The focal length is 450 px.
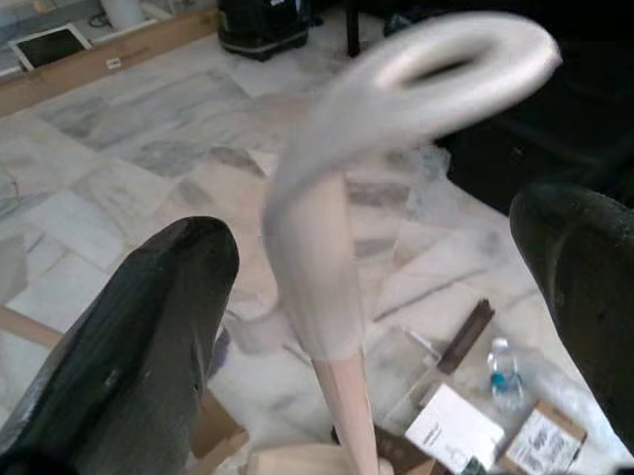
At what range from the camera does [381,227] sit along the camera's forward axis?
1035 mm

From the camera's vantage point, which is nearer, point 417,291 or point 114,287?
point 114,287

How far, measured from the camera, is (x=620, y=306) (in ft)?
0.22

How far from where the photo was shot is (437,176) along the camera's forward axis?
113.1 cm

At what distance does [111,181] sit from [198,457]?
0.81m

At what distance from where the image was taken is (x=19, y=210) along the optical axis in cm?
118.8

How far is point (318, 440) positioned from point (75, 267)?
686 mm

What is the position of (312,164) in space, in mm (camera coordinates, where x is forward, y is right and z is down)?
(70, -1, -12)

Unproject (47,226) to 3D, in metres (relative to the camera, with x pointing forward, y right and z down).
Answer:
(1.136, -0.680, -0.029)

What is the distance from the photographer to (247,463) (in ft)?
2.38

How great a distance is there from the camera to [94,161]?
130.3 cm

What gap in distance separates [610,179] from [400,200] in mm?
442

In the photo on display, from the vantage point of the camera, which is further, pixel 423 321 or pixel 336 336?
pixel 423 321

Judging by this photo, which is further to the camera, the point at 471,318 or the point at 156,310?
the point at 471,318

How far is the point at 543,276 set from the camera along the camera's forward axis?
87 millimetres

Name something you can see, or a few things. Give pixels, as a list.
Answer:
- small clear plastic bottle (502, 367)

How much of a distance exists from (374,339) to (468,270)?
26.0 cm

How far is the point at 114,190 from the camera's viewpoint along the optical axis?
1.21 m
